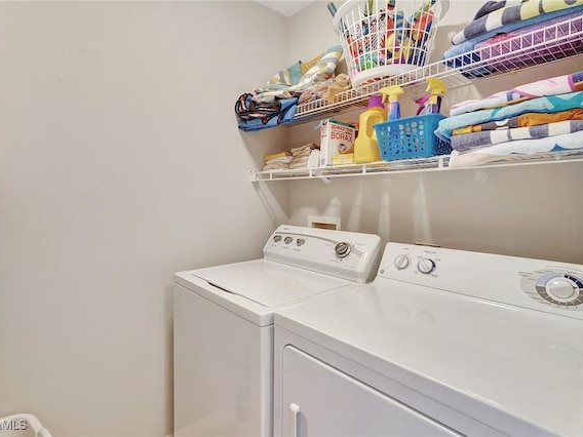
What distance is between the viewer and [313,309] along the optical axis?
3.25 ft

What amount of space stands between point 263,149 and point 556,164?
1.37m

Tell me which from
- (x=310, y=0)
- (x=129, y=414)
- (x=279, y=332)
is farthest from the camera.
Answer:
(x=310, y=0)

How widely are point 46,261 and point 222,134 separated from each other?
0.99m

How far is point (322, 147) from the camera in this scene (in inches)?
58.2

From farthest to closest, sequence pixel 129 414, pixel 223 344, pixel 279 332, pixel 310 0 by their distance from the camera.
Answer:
pixel 310 0 → pixel 129 414 → pixel 223 344 → pixel 279 332

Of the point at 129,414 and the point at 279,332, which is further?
the point at 129,414

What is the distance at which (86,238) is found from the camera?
4.41 ft

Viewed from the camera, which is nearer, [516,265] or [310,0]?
[516,265]

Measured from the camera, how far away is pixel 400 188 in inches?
59.6

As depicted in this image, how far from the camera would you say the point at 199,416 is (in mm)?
1296

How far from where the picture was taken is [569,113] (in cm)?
81

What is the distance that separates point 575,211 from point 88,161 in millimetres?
1807

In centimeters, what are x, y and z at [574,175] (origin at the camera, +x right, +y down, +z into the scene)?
(91, -14, 106)

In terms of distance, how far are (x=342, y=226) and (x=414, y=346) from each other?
3.47 feet

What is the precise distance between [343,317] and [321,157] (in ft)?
2.61

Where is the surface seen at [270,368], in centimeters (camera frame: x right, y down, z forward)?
(-6, 45, 97)

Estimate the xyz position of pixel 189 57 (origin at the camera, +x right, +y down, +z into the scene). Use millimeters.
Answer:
(-516, -810, 1613)

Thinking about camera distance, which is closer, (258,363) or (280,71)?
(258,363)

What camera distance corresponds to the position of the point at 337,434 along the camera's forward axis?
774mm

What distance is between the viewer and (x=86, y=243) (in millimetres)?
1345

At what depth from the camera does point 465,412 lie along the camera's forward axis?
0.58 meters

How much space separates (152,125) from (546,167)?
159cm
